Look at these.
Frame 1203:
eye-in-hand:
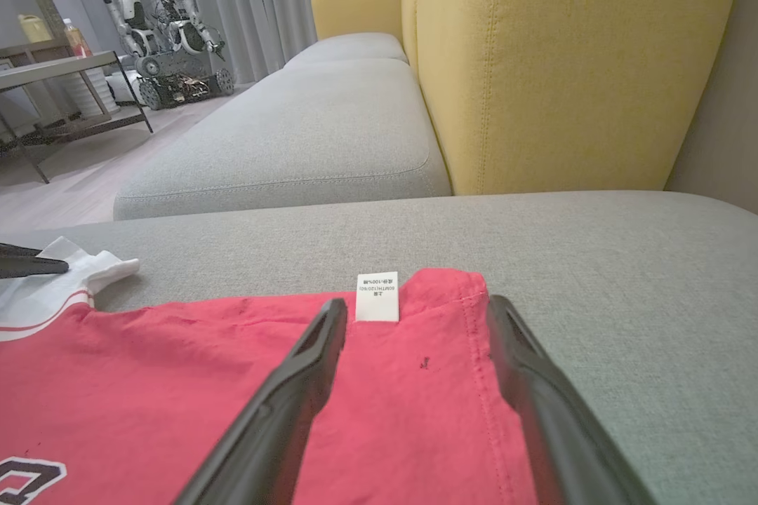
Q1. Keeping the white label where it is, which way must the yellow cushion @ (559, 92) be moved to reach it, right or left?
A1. left

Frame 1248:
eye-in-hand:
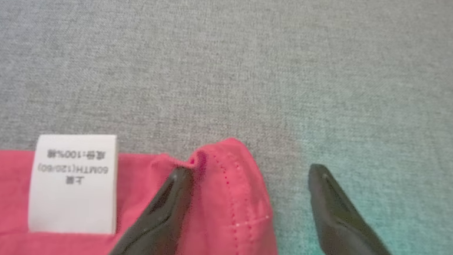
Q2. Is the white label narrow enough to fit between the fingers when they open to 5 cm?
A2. yes

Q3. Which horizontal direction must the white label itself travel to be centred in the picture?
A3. right

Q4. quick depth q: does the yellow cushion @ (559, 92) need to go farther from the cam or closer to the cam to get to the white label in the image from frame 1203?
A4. closer

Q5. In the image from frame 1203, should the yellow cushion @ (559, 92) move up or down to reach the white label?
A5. down

